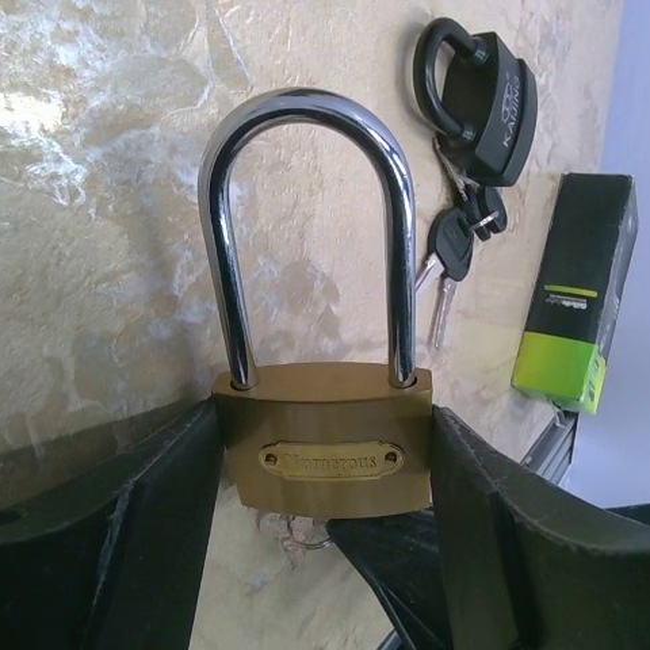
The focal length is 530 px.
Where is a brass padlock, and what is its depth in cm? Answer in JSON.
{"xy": [325, 439], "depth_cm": 13.5}
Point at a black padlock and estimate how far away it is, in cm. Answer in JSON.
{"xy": [485, 114], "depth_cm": 22.3}
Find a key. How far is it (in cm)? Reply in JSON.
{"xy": [451, 240], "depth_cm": 25.2}
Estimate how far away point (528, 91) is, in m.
0.25
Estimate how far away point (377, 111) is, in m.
0.20
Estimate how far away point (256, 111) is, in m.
0.10
